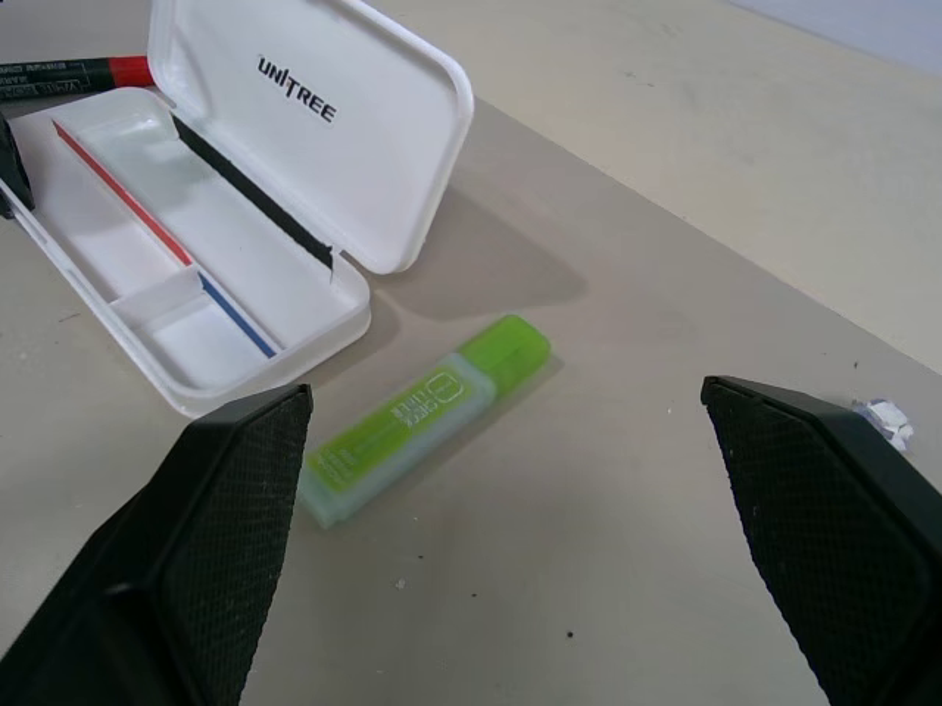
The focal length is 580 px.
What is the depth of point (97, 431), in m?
0.20
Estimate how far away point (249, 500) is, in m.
0.07
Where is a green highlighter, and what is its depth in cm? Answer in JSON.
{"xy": [358, 464], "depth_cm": 18.3}
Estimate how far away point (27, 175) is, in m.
0.27
